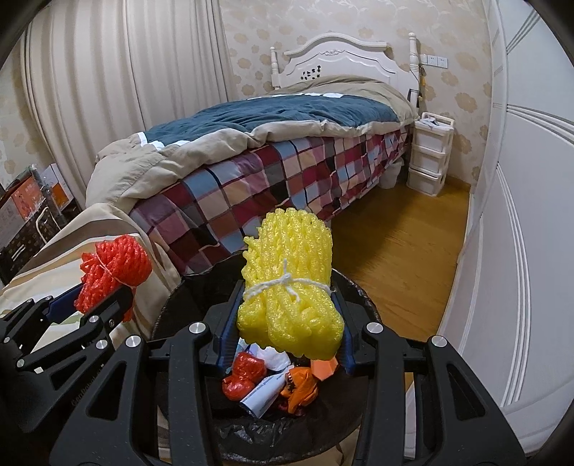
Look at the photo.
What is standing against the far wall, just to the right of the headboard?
A white plastic drawer unit
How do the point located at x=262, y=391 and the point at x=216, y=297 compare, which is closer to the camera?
The point located at x=262, y=391.
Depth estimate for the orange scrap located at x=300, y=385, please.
9.0 in.
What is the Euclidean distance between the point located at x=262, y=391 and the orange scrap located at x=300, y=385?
1.9 in.
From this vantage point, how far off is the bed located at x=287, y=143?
23.9 in.
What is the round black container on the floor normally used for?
It is normally used for holding rubbish or other loose items.
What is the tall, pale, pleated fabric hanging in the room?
It is a curtain.
